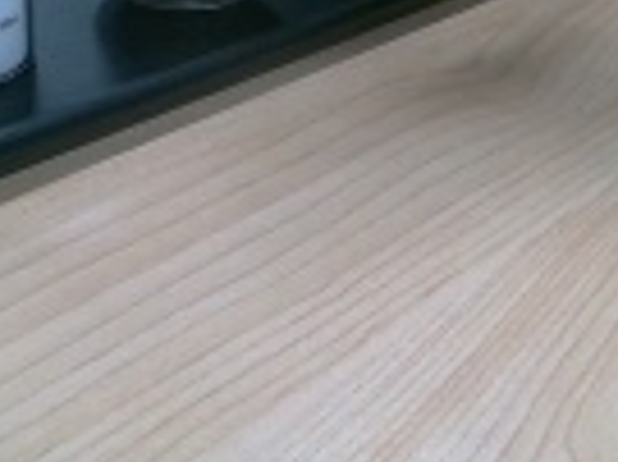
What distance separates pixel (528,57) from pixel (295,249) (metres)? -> Around 0.177 metres, point to point.
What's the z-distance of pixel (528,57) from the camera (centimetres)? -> Roughly 41.4 centimetres from the viewpoint.
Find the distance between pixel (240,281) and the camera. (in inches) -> Somewhere near 10.6 inches.
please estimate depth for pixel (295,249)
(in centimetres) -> Somewhere near 28.4 centimetres.
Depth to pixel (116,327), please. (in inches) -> 9.7 inches.
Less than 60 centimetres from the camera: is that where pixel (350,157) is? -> Yes.
